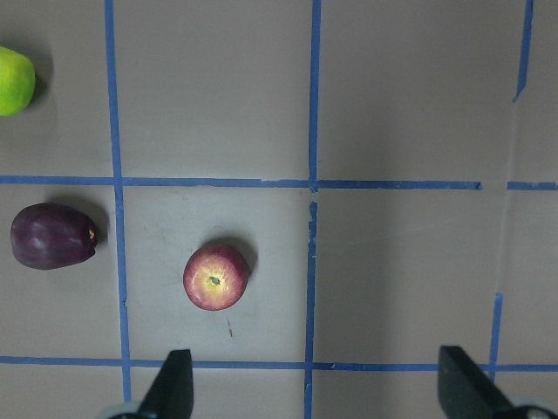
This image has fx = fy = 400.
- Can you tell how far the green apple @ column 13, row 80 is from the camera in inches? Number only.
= 16.7
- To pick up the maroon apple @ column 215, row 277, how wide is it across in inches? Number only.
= 2.8
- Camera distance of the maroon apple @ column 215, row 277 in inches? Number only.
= 17.8
